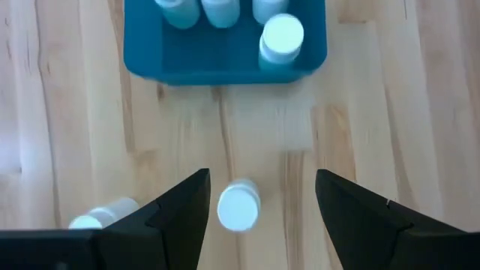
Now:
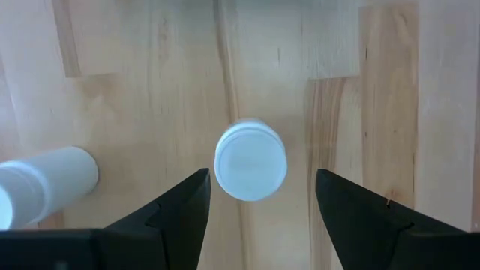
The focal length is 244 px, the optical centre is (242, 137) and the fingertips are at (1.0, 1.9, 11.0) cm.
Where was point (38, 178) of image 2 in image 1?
[113, 218]
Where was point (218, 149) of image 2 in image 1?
[220, 199]
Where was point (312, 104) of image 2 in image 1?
[283, 169]
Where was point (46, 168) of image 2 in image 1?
[115, 211]
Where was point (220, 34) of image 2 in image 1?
[223, 123]
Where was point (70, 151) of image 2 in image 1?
[125, 200]
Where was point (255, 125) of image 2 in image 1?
[241, 187]
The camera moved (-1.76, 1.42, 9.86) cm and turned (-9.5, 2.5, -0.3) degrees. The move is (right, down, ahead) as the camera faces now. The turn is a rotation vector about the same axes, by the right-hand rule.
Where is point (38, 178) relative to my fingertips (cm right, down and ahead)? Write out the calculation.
In image 1: (113, 218)
Lens distortion: small
Without the rotation = (113, 218) rotated by (9.5, -2.5, 0.3) degrees = (104, 176)
Shift in x = 104 − 38 = 66 px
Pixels from centre = 104 − 242 = -138 px
Depth = (focal length × move right − pixels from centre × move ahead) / shift = (244 × (-1.76) − (-138) × 9.86) / 66 = (-429.44 − (-1360.68)) / 66 = 931.24 / 66 = 14.1 cm
Right of the camera = (x − centre x) × depth / focal length = (38 − 242) × 14.1 / 244 = -11.8 cm
Down from the camera = (y − centre y) × depth / focal length = (178 − 137) × 14.1 / 244 = 2.4 cm
From the fingertips = (right, down, depth) − fingertips = (-11.8, 2.4, 14.1) − (1.0, 1.9, 11.0) = (-12.8, 0.5, 3.1) cm
Between the fingers? no
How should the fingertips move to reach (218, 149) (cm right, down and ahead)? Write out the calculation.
In image 1: (220, 199)
Lens distortion: small
Without the rotation = (220, 199) rotated by (9.5, -2.5, 0.3) degrees = (210, 157)
Shift in x = 210 − 218 = -8 px, too small to triangulate
Estimated depth ≈ 12.0 cm
Right of the camera = (x − centre x) × depth / focal length = (218 − 242) × 12.0 / 244 = -1.2 cm
Down from the camera = (y − centre y) × depth / focal length = (149 − 137) × 12.0 / 244 = 0.6 cm
From the fingertips = (right, down, depth) − fingertips = (-1.2, 0.6, 12.0) − (1.0, 1.9, 11.0) = (-2.2, -1.3, 1.0) cm
Between the fingers? maybe
